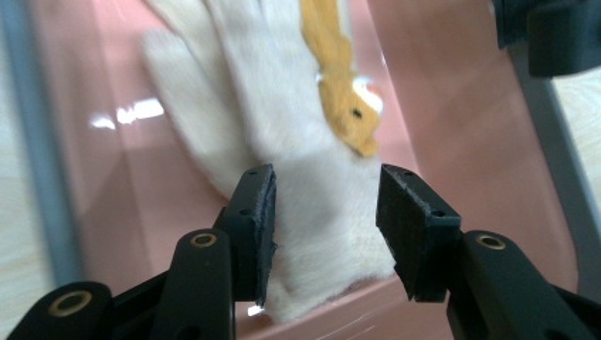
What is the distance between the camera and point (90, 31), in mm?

Estimated at 151 millimeters.

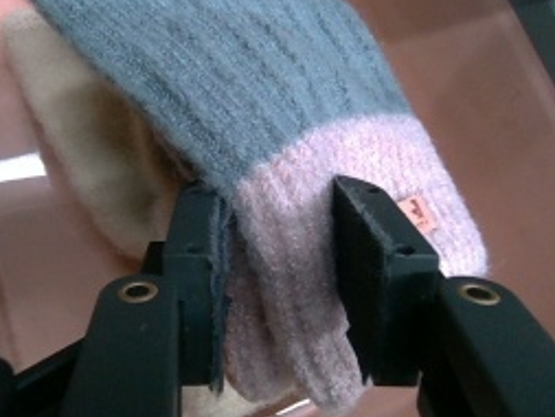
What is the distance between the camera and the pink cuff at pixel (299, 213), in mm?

Estimated at 90 millimeters.

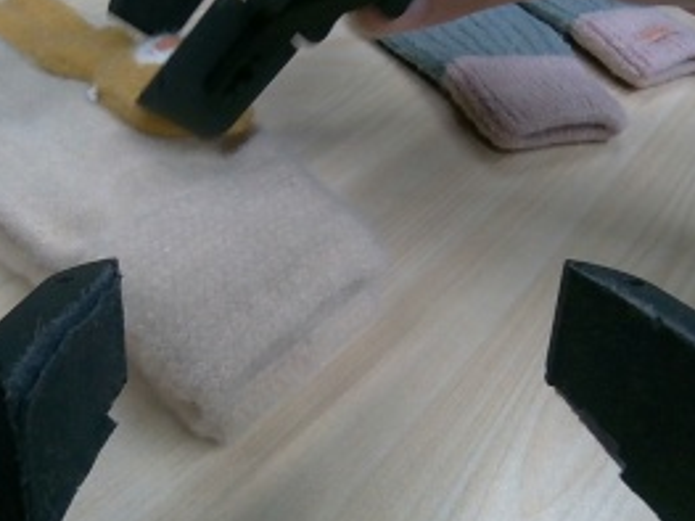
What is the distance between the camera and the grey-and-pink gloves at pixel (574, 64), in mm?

Estimated at 300 millimeters.

